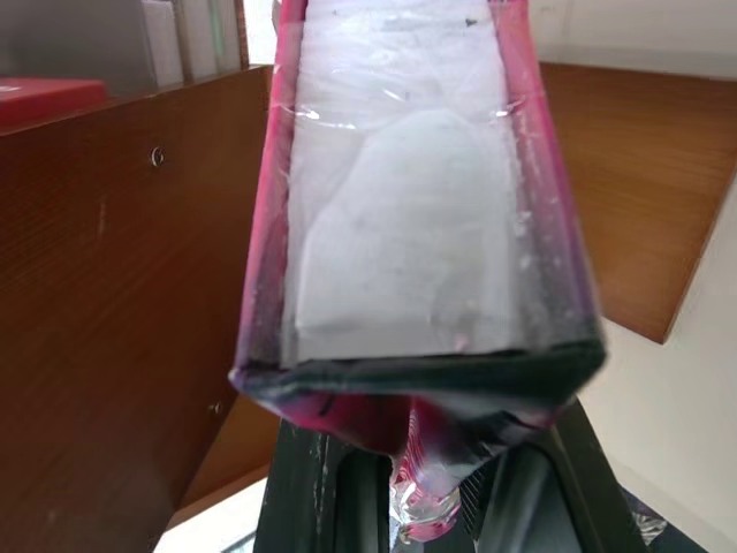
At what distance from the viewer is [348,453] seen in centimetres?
6.2

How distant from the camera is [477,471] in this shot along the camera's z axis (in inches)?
2.77

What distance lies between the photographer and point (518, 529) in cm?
6.5

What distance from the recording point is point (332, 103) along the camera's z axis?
0.06 metres

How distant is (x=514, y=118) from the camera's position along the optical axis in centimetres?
6.1

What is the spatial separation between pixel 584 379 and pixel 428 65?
0.155 ft

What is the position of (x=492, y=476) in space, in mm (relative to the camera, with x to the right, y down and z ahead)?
(18, 30, 68)

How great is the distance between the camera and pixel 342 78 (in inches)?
2.58

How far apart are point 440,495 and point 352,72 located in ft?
0.22

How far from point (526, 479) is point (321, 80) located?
0.06 metres

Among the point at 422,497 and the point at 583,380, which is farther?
the point at 422,497

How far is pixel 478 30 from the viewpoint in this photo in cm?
6.7

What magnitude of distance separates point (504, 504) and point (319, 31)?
0.08 meters

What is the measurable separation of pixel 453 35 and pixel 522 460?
0.06 m

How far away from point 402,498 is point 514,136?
6.2cm

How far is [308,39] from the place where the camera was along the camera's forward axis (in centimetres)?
6.9

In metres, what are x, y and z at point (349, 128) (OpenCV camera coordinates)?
(-0.003, -0.021, 0.062)

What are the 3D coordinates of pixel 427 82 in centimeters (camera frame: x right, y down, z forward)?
(0.8, -2.8, 6.4)

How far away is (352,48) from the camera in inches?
2.66
